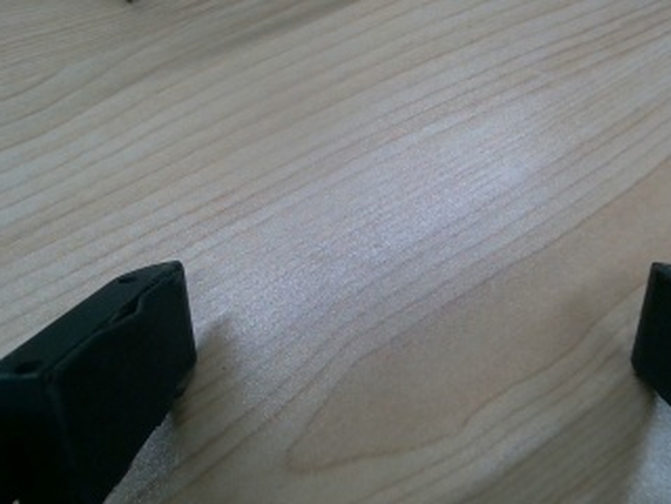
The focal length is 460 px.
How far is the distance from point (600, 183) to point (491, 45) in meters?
0.056

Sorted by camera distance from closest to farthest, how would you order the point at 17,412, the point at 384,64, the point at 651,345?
the point at 17,412 → the point at 651,345 → the point at 384,64

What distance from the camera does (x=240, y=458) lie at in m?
0.090

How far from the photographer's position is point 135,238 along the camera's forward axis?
0.371 ft

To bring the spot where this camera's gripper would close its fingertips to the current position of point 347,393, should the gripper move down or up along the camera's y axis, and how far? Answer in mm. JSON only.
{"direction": "down", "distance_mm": 23}

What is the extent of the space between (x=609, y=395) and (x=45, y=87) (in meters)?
0.168

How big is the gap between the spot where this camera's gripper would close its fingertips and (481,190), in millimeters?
30

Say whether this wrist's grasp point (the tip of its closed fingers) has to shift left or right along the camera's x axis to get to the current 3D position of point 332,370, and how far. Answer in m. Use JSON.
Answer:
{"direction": "left", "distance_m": 0.019}

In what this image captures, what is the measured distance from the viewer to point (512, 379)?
94mm

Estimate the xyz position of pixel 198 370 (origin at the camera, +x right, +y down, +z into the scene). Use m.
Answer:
(-0.029, 0.025, 0.099)

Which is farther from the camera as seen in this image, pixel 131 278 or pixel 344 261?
pixel 344 261

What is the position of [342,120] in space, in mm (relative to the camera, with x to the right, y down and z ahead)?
(2, -36, 126)

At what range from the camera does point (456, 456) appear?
0.088 metres

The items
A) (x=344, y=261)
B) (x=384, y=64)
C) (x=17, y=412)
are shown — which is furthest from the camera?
(x=384, y=64)

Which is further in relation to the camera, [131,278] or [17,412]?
[131,278]

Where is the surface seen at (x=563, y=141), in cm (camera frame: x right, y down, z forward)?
(6.2, -3.0, 12.0)

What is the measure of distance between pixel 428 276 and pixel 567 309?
3.2 centimetres

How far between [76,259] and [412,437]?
0.286ft

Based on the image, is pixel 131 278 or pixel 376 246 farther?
pixel 376 246

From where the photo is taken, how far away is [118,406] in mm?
67

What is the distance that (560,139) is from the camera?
12.0 cm

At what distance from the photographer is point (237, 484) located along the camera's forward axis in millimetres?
88

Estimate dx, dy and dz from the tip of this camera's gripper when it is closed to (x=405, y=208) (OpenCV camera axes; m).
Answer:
(0.000, -0.017, 0.002)

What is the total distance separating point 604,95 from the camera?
0.415 ft

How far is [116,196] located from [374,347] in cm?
7.6

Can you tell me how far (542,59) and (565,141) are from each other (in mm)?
31

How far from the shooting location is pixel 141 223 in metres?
0.115
